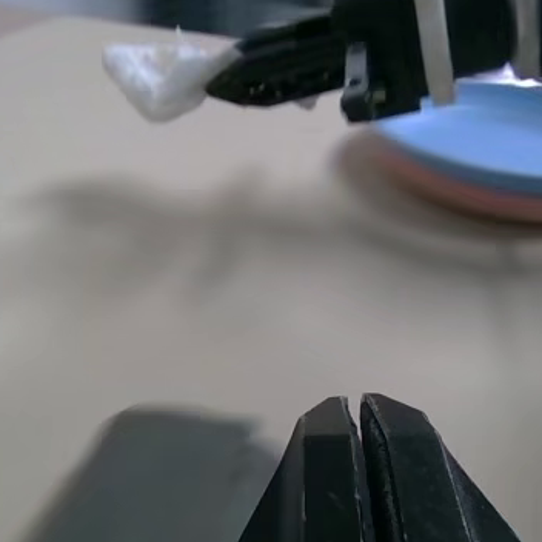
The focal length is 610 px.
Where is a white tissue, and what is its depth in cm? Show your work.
Pixel: (163, 77)
Endpoints: (170, 44), (175, 118)
Apparent size = √((175 - 170)² + (118 - 44)²) = 74 px
Actual size ≈ 3.5 cm
Depth = focal length × actual size / apparent size = 610 × 3.5 / 74 = 28.9 cm
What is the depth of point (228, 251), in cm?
30.8
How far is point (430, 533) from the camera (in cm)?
6.3
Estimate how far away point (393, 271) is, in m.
0.304
